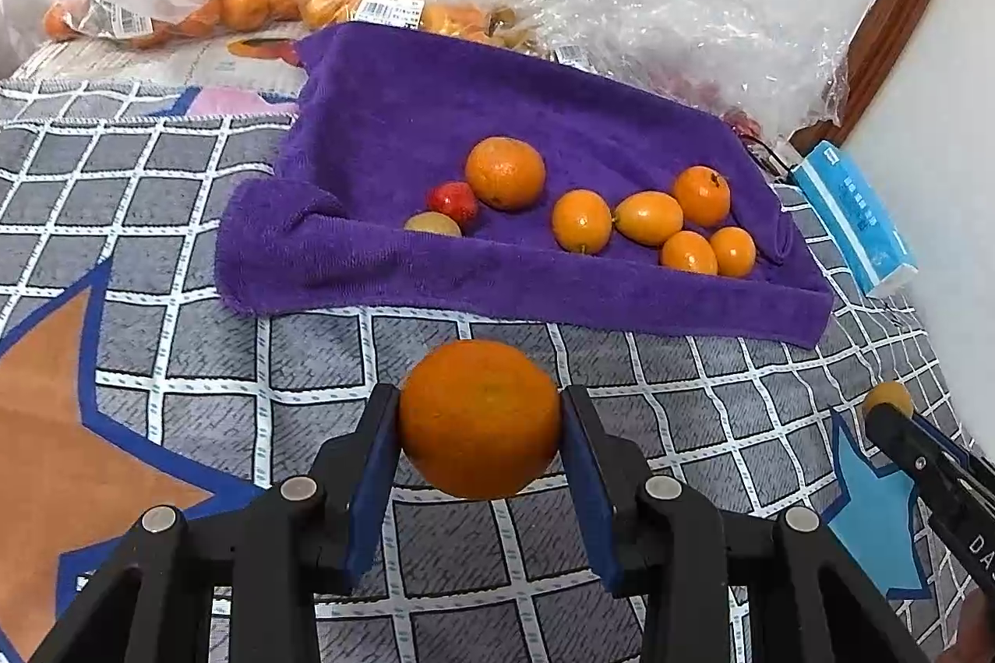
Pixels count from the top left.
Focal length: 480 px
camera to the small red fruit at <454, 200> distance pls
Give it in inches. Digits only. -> 8.5
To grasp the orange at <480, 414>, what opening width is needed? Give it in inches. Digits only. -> 1.5
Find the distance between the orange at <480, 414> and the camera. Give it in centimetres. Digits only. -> 10.0
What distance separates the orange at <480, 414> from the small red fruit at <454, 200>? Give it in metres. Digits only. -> 0.134
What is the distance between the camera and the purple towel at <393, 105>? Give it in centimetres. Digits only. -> 28.1
